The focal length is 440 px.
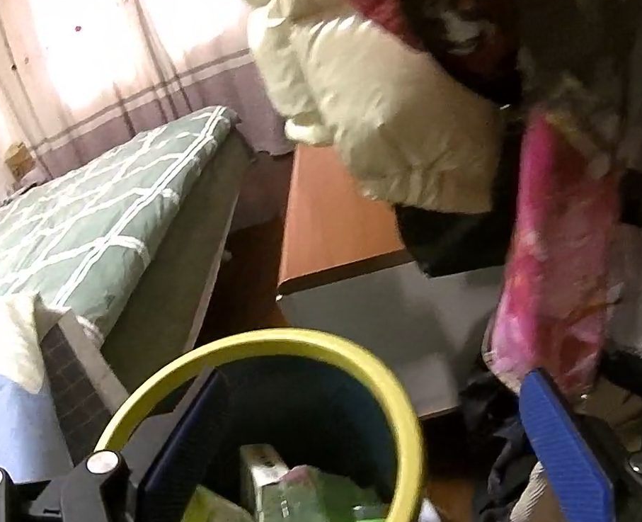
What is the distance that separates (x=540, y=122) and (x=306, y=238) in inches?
22.47

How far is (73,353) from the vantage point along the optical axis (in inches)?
18.72

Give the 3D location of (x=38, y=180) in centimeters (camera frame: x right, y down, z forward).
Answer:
(-225.7, -61.9, 288.0)

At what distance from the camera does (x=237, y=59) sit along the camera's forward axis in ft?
8.571

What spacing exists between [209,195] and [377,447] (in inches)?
54.37

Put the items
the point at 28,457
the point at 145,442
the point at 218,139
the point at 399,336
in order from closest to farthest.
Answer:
1. the point at 145,442
2. the point at 28,457
3. the point at 399,336
4. the point at 218,139

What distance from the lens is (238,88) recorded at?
268.6 centimetres

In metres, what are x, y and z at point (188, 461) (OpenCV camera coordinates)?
(-0.030, 0.044, 0.087)

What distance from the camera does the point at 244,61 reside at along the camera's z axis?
2613 millimetres

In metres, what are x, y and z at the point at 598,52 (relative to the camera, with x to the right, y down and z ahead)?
(0.088, -0.069, 0.108)

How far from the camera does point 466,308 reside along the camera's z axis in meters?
0.634

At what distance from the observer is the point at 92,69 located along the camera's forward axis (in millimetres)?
2596

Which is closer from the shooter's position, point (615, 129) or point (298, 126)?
point (615, 129)

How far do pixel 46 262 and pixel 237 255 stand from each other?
3.761 feet

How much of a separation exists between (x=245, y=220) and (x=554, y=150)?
235.0 cm

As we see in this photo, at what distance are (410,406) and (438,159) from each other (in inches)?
5.44

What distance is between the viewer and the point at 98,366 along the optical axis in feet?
1.679

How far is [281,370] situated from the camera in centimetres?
32.8

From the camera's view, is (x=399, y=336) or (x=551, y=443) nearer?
(x=551, y=443)

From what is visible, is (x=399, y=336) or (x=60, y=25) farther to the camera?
(x=60, y=25)

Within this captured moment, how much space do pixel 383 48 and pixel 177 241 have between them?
3.709 feet

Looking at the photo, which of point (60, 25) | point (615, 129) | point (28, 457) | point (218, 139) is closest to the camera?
point (615, 129)

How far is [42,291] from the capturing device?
88.1 cm
